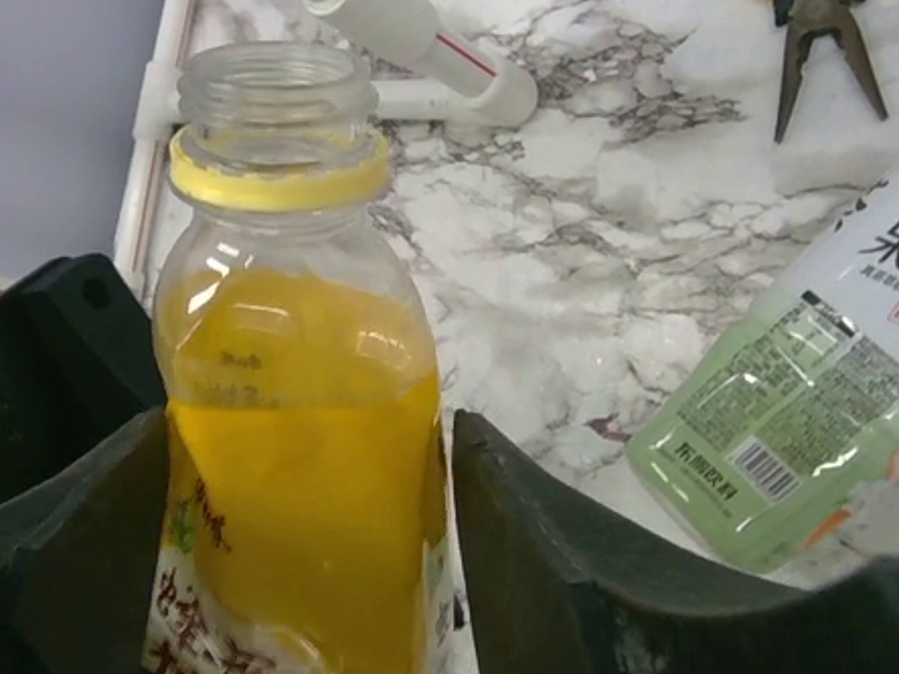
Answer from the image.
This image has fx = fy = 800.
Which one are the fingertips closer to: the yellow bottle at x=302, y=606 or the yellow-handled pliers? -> The yellow bottle
